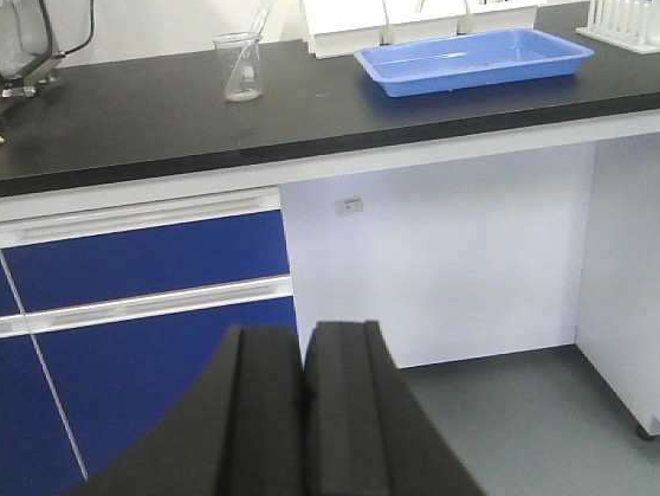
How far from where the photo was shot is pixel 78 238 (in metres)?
0.782

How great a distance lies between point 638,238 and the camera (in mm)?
1123

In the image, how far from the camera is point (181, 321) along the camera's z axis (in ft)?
2.833

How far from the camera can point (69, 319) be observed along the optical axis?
83.7cm

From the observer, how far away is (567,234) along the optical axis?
4.288 feet

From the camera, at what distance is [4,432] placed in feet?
2.988

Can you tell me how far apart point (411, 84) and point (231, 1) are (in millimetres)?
674

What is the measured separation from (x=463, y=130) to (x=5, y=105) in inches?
27.57

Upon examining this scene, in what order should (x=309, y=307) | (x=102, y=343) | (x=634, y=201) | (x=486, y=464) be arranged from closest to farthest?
1. (x=102, y=343)
2. (x=634, y=201)
3. (x=486, y=464)
4. (x=309, y=307)

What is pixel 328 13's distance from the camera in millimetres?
1295

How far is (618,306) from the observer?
1.236 metres

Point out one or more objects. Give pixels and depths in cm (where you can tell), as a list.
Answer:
- counter [116,134]: 83.7 cm
- beaker [241,69]

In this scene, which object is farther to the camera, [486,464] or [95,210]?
[486,464]

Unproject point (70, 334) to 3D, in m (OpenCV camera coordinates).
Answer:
(-0.380, 0.127, 0.847)

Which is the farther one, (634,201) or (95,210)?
(634,201)

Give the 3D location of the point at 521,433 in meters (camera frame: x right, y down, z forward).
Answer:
(0.395, 0.384, 1.250)

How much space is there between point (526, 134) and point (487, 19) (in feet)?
1.550

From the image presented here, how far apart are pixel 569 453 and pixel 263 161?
886 mm
